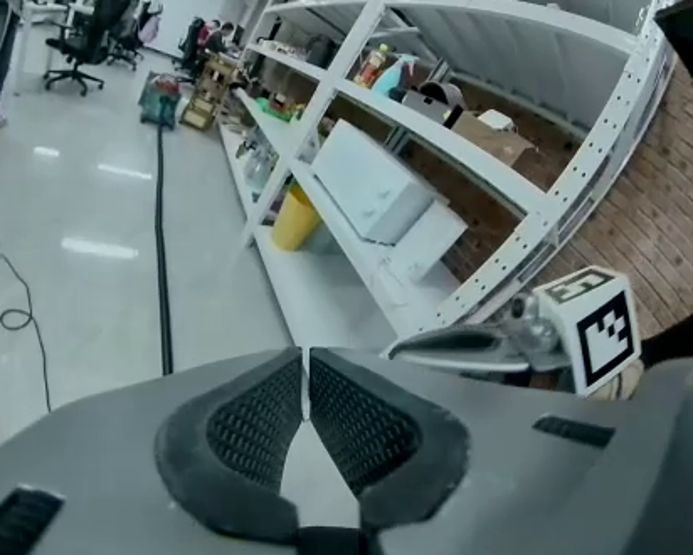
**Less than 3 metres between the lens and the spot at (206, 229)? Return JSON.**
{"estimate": true}

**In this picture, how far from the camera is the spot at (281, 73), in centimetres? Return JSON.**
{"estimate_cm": 256.5}

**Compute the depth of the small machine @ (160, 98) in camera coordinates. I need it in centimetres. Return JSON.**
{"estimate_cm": 150.2}

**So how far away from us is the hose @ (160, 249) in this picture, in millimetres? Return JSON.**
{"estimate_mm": 1009}

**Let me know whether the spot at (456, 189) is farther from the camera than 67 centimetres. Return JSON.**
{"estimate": true}

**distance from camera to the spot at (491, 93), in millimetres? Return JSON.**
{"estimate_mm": 1033}

